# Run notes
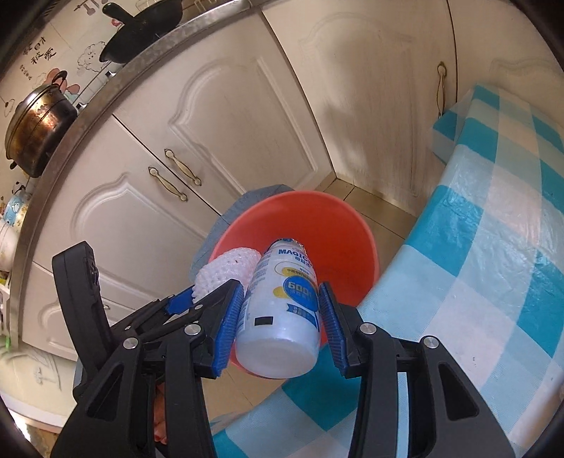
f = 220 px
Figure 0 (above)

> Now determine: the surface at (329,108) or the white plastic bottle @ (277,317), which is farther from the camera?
the surface at (329,108)
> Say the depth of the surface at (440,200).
4.7 inches
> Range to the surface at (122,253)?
17.2 inches
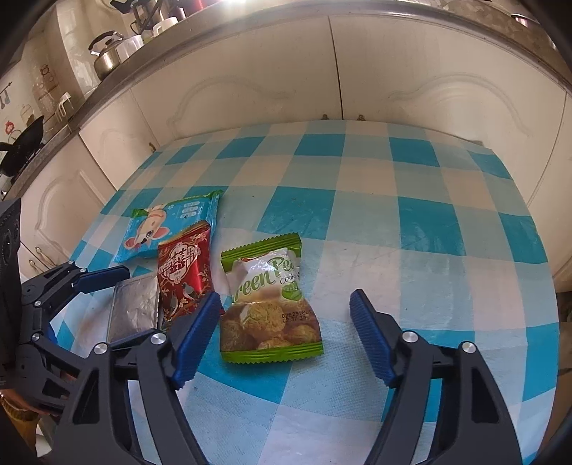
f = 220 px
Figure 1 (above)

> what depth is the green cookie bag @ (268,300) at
4.6 inches
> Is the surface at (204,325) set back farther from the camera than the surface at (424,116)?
no
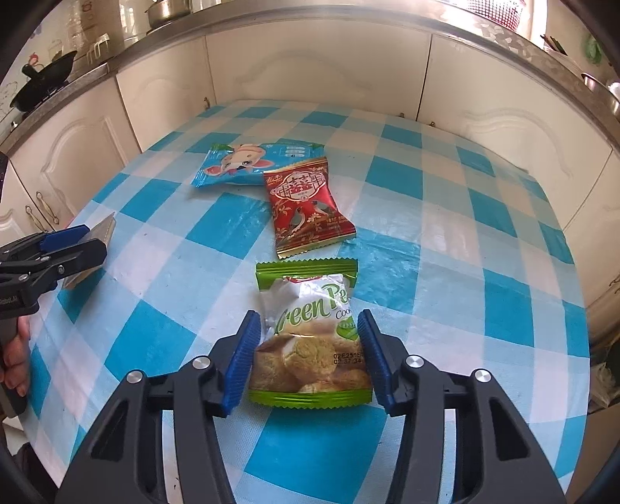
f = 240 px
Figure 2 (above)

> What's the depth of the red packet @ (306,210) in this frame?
6.2 inches
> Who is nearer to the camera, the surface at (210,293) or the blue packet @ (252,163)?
the surface at (210,293)
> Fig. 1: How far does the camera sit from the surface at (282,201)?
7.6 inches
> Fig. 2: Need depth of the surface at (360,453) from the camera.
3.3 inches
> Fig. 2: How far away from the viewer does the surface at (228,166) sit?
7.8 inches
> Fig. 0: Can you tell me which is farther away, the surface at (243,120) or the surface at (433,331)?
the surface at (243,120)
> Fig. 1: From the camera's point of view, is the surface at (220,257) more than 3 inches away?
yes
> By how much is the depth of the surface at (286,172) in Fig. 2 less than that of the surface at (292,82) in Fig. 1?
2.8 inches
